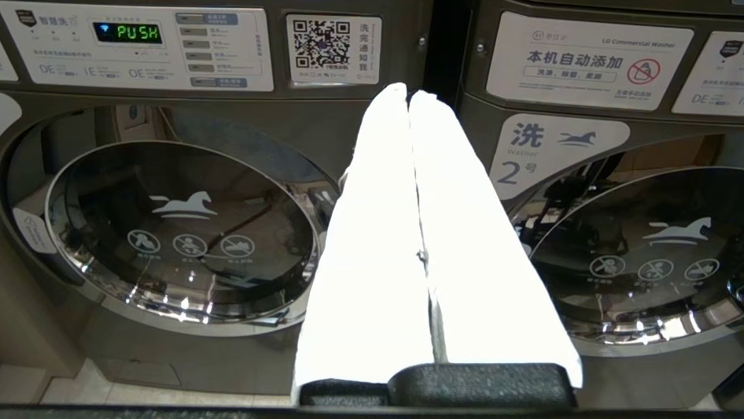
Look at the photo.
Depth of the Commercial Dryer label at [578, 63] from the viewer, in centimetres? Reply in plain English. Along the camera's viewing axis, the Commercial Dryer label at [578, 63] is 55.5 centimetres out.
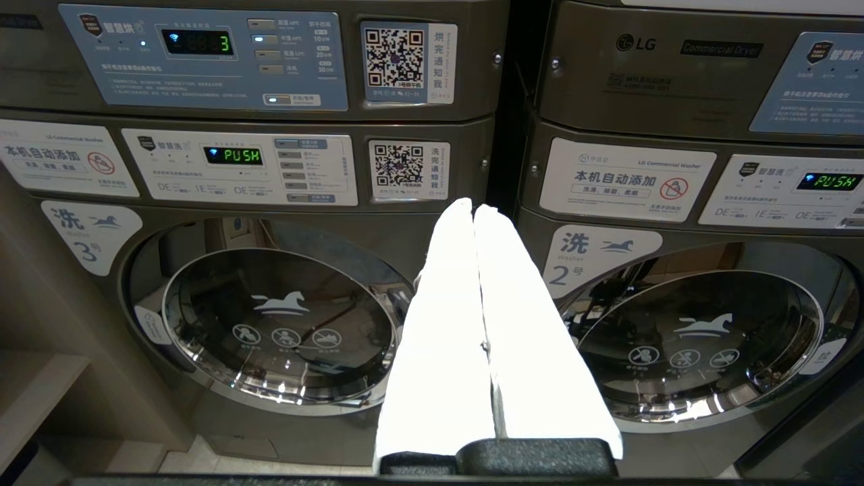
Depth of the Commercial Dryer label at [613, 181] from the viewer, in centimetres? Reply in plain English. Along the camera's viewing axis, the Commercial Dryer label at [613, 181] is 55.8 centimetres out.
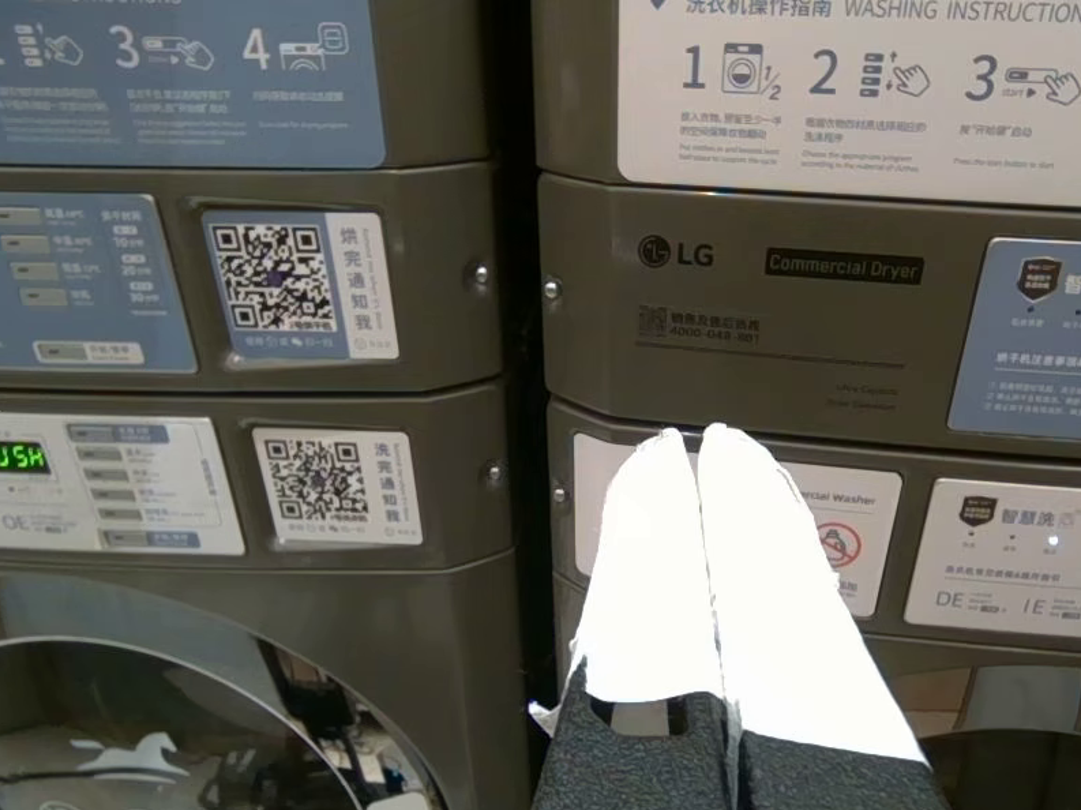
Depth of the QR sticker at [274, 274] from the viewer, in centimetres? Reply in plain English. Along the camera's viewing axis, the QR sticker at [274, 274] is 49.8 centimetres out.
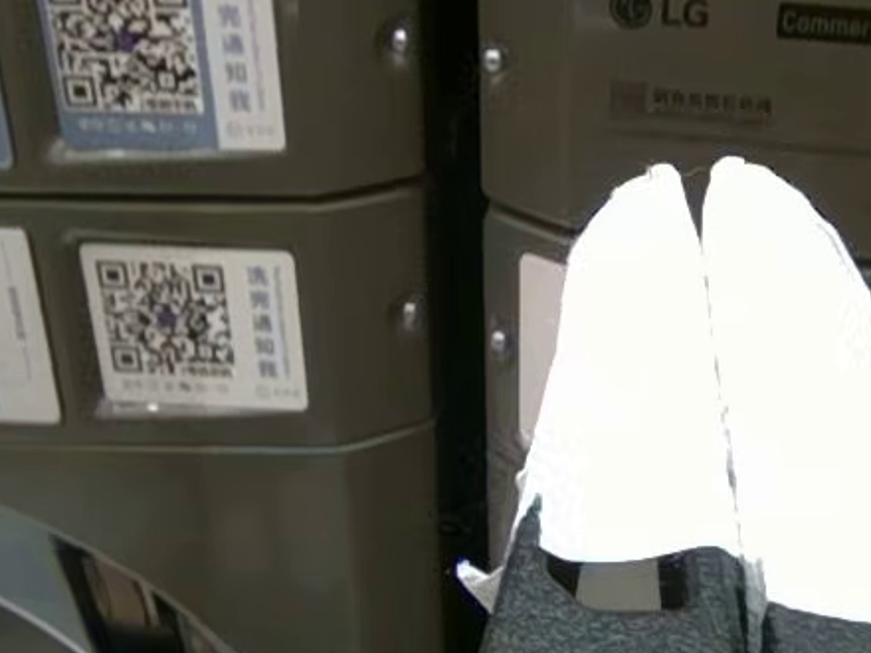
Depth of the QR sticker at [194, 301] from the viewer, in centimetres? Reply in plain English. Along the camera's viewing axis, the QR sticker at [194, 301] is 60.0 centimetres out.
